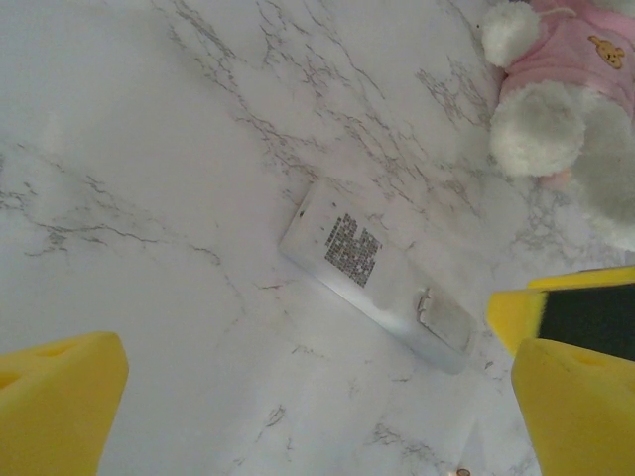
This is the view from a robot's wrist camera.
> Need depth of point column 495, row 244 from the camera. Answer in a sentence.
The range from the camera to point column 495, row 244 is 37.1 centimeters.
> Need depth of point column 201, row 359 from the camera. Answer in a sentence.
The range from the camera to point column 201, row 359 is 19.0 centimeters.
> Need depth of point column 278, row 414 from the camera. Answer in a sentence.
The range from the camera to point column 278, row 414 is 21.3 centimeters.
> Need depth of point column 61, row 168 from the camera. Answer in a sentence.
The range from the camera to point column 61, row 168 is 15.9 centimeters.
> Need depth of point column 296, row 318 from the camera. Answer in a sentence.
The range from the camera to point column 296, row 318 is 22.5 centimeters.
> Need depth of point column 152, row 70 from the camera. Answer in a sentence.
The range from the camera to point column 152, row 70 is 18.5 centimeters.
